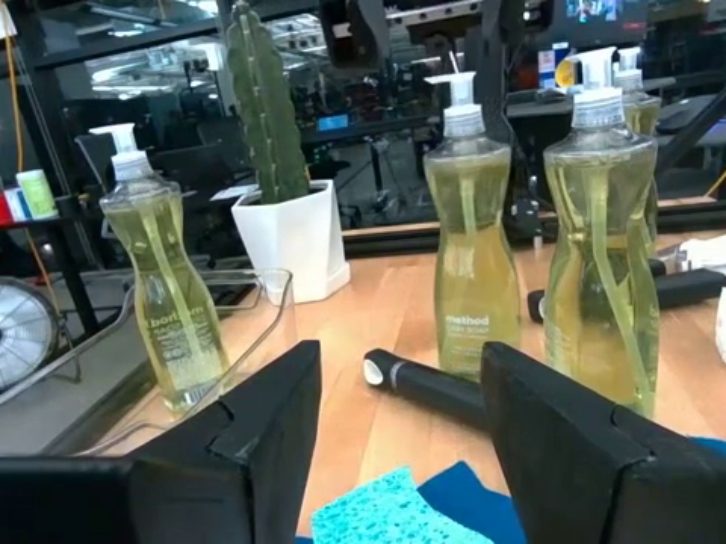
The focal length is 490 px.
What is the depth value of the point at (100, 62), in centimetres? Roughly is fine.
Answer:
361 cm
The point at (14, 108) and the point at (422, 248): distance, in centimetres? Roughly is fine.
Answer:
399 cm
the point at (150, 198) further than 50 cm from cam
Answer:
No
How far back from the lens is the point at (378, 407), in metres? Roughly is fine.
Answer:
0.41 m
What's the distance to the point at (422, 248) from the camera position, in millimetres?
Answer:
797 mm
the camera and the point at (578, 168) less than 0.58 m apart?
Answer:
Yes
